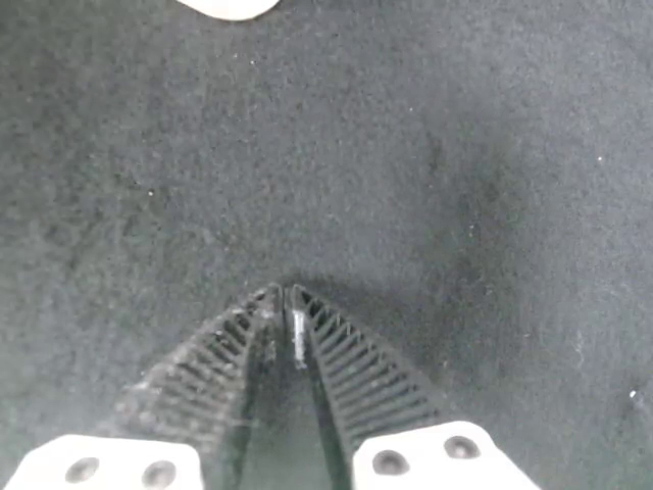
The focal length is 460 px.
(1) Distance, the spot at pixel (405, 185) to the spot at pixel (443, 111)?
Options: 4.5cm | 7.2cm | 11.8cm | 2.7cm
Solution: 2.7cm
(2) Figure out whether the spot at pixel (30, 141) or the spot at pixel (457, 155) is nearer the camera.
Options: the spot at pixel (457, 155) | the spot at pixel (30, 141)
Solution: the spot at pixel (30, 141)
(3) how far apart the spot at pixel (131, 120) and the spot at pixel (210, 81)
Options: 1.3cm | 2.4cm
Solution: 2.4cm
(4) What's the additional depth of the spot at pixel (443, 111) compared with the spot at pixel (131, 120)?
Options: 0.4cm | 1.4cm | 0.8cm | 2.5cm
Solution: 2.5cm
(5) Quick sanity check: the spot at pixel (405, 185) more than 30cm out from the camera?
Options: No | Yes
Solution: No
